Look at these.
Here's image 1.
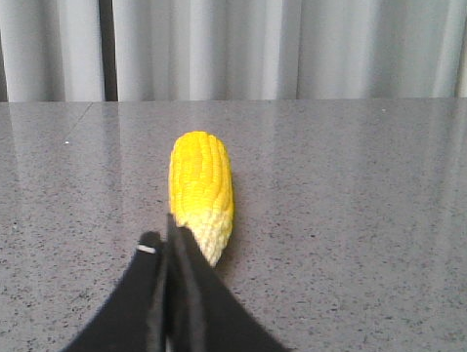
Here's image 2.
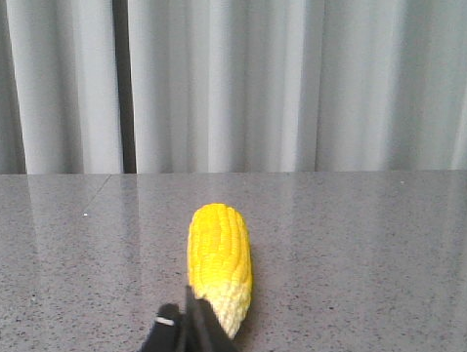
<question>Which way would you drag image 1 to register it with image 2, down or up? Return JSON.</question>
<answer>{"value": "down"}</answer>
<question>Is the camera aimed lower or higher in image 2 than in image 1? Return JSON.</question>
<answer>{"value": "higher"}</answer>
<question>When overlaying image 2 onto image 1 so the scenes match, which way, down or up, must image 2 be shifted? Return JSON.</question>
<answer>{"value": "up"}</answer>
